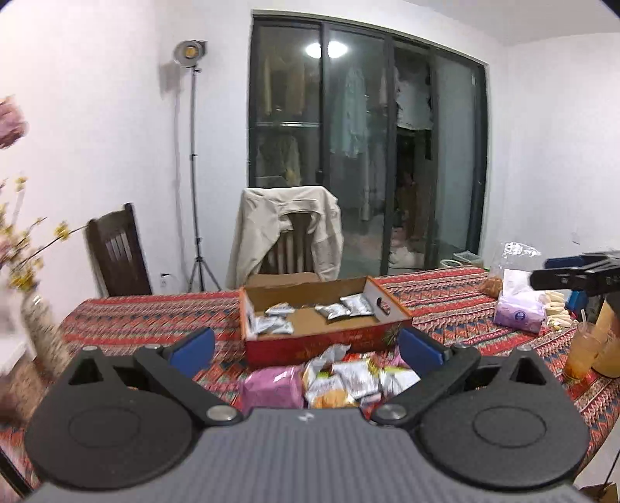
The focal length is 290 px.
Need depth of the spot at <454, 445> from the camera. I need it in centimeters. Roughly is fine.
Its depth is about 4 cm.
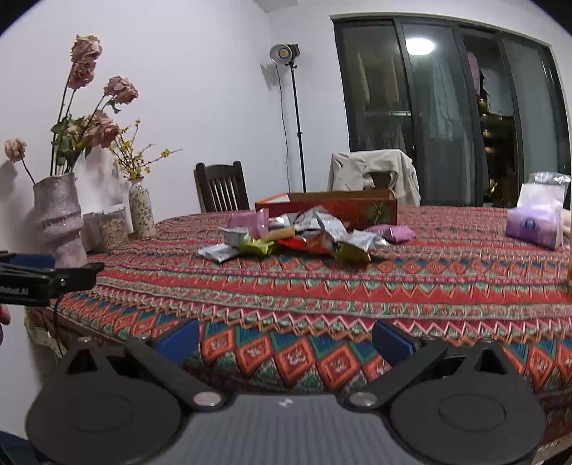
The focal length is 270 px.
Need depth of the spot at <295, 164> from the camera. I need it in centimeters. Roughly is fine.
Its depth is about 202 cm.
